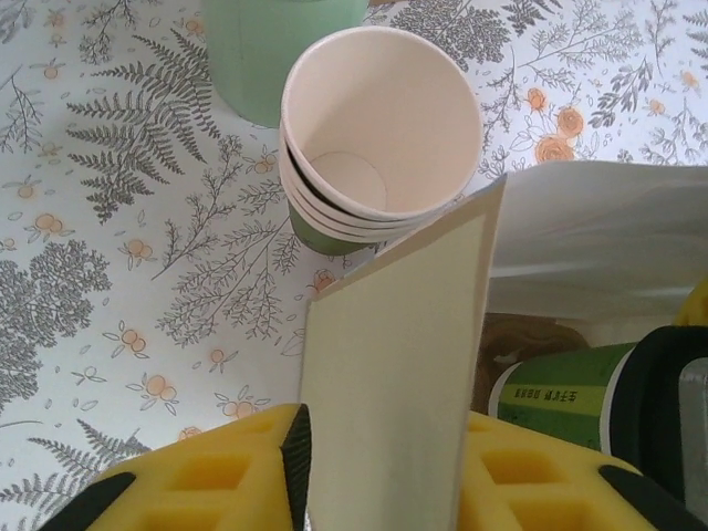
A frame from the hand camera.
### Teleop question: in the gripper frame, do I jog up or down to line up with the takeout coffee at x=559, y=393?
down

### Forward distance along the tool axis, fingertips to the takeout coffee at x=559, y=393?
~75 millimetres

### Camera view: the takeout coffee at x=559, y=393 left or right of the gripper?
right

